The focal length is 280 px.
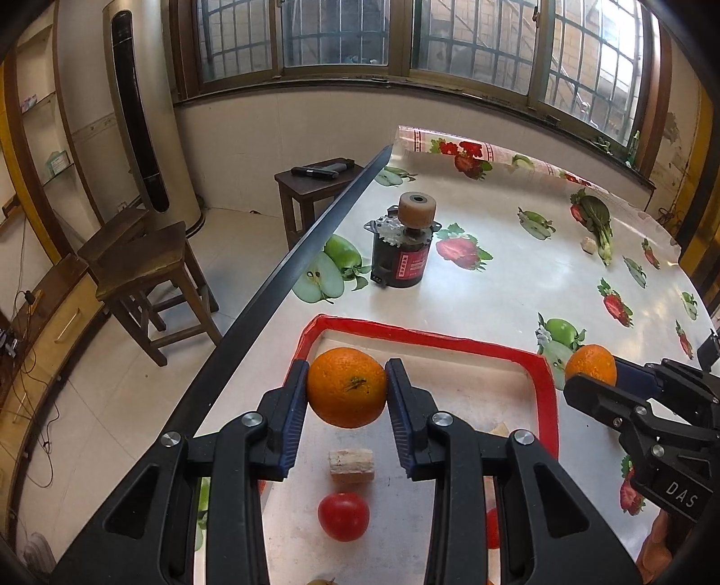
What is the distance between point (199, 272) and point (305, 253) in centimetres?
91.3

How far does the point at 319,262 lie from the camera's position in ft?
0.885

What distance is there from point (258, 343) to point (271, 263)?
1.291 metres

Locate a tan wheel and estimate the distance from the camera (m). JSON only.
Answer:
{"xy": [416, 212], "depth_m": 0.224}

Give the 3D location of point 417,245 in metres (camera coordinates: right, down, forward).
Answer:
(0.064, -0.045, 0.242)

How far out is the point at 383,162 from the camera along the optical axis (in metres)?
0.494

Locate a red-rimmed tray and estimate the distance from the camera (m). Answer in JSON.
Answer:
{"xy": [547, 396], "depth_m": 0.170}

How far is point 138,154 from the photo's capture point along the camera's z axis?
1089mm

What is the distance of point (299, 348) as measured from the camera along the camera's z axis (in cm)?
19.5

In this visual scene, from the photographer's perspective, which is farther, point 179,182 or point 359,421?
point 179,182

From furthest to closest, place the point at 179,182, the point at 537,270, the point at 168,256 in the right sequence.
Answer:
the point at 179,182 > the point at 168,256 > the point at 537,270

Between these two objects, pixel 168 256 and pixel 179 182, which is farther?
pixel 179 182

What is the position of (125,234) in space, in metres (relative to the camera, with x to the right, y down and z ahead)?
(-0.958, -0.264, 0.905)

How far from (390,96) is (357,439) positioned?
4.175 feet

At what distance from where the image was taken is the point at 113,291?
66.8cm

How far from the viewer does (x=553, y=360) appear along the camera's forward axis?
216 mm

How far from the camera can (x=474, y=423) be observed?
0.181m

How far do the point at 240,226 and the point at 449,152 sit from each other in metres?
1.570

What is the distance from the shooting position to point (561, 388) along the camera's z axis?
0.639 ft
